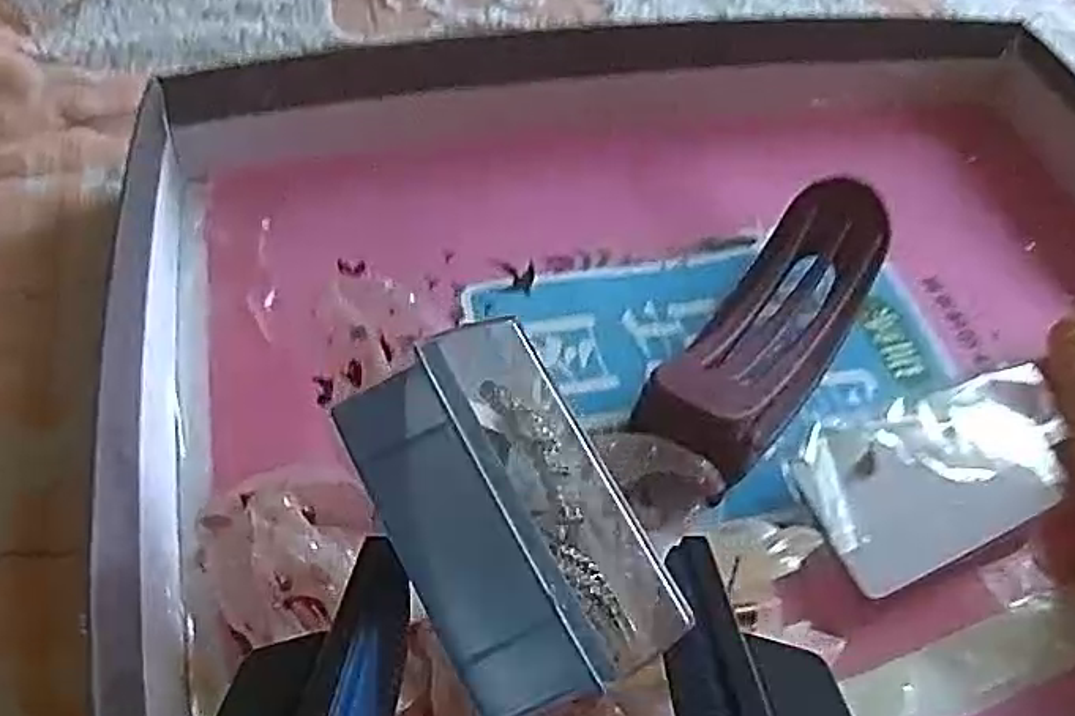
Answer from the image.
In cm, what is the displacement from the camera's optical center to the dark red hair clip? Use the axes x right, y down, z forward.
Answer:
[6.5, -0.2, 24.0]
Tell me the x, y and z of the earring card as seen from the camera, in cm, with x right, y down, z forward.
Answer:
[9.6, 3.6, 21.0]
